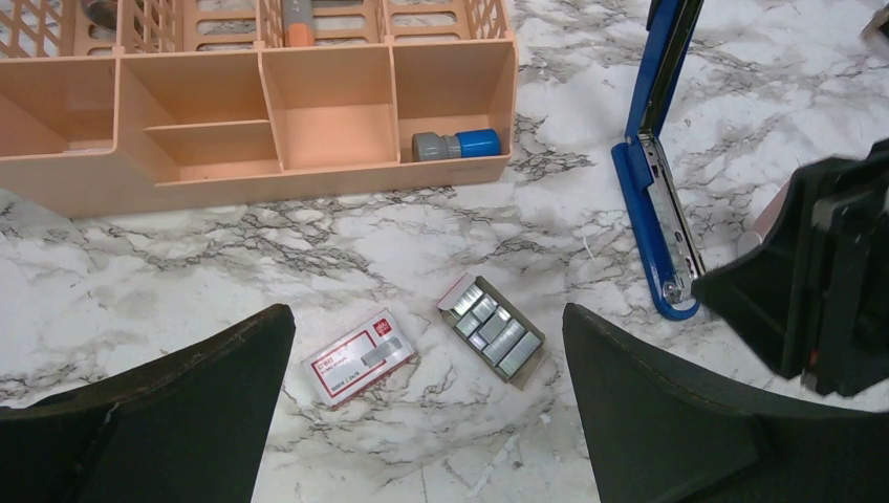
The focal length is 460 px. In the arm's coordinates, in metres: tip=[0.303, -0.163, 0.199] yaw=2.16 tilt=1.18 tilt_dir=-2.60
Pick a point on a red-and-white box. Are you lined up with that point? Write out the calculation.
Red-and-white box: pixel (371, 350)
Going straight down, the gripper lands at: (405, 358)
Gap right in the picture ≈ -0.024 m
Gap up in the picture ≈ 0.006 m
Picture right, in the arm's axes = (cos(yaw), sin(yaw)) = (cos(2.16), sin(2.16)) = (-0.556, 0.831)
Picture up, in the arm's axes = (-sin(yaw), cos(yaw)) = (-0.831, -0.556)
Move = gap right × picture right + gap up × picture up = -0.024 × (-0.556, 0.831) + 0.006 × (-0.831, -0.556) = (0.008, -0.023) m
New position = tip + move = (0.303, -0.163) + (0.008, -0.023) = (0.311, -0.186) m
Distance to move = √(0.008² + (-0.023)²) = 0.024 m
Lined up (within 0.02 m)? 0.024 ≥ 0.02, so no
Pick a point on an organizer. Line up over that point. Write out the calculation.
Organizer: pixel (168, 114)
Going straight down, the gripper lands at: (405, 358)
Gap right in the picture ≈ -0.173 m
Gap up in the picture ≈ 0.165 m
Picture right, in the arm's axes = (cos(yaw), sin(yaw)) = (cos(2.16), sin(2.16)) = (-0.556, 0.831)
Picture up, in the arm's axes = (-sin(yaw), cos(yaw)) = (-0.831, -0.556)
Move = gap right × picture right + gap up × picture up = -0.173 × (-0.556, 0.831) + 0.165 × (-0.831, -0.556) = (-0.041, -0.236) m
New position = tip + move = (0.303, -0.163) + (-0.041, -0.236) = (0.262, -0.399) m
Distance to move = √((-0.041)² + (-0.236)²) = 0.240 m
Lined up before the move (within 0.02 m)? 0.240 ≥ 0.02, so no
